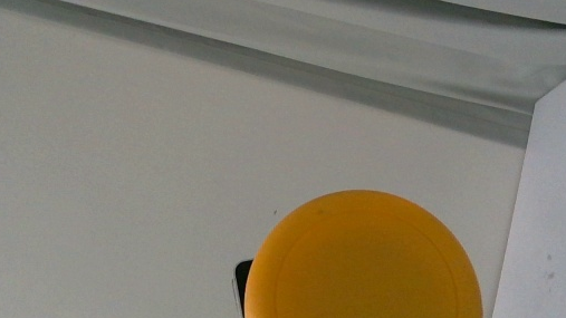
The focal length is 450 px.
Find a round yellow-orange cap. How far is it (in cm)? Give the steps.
Position in the image: (364, 305)
Edges: (245, 311), (480, 311)
Size in the image = 480 - 245 = 235 px
Physical size ≈ 3.6 cm
Distance from the camera = focal length × physical size / size in the image = 450 × 3.6 / 235 = 6.9 cm
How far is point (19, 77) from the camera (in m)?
0.848
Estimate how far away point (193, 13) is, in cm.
75.4
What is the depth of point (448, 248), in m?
0.068
